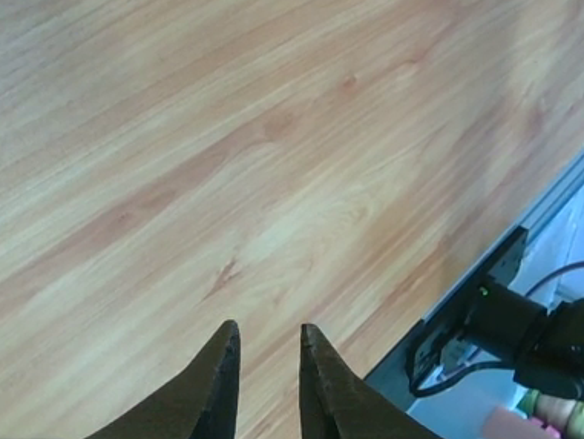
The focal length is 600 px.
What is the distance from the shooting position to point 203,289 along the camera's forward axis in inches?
10.80

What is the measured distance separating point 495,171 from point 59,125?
396 mm

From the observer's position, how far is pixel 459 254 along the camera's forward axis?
1.708ft

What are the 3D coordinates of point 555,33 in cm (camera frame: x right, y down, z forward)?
(20.3, -14.3, 47.4)

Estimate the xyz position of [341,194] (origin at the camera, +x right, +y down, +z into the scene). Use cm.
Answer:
(2.7, -1.4, 33.3)

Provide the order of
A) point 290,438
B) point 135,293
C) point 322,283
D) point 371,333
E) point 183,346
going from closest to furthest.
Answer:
point 135,293
point 183,346
point 322,283
point 290,438
point 371,333

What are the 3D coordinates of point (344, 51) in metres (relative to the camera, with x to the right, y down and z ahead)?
(0.024, -0.077, 0.283)

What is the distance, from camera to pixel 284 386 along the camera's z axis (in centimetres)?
37.4

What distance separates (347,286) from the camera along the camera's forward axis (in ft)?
1.260

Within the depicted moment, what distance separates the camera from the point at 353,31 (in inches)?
11.12

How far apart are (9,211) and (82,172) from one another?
1.06 inches

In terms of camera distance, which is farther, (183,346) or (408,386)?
(408,386)

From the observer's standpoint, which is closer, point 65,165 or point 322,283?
point 65,165

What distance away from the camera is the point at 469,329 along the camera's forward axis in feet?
1.816

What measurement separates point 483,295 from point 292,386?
0.252 meters

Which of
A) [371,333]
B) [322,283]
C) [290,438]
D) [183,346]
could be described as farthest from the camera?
[371,333]

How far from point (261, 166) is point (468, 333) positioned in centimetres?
36.1

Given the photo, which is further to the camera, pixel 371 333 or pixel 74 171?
pixel 371 333

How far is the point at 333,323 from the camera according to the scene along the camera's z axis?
0.391m

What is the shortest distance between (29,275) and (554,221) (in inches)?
25.24

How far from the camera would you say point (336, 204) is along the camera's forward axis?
1.094 feet

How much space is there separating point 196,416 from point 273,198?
205mm

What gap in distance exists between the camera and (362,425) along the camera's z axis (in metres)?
0.085
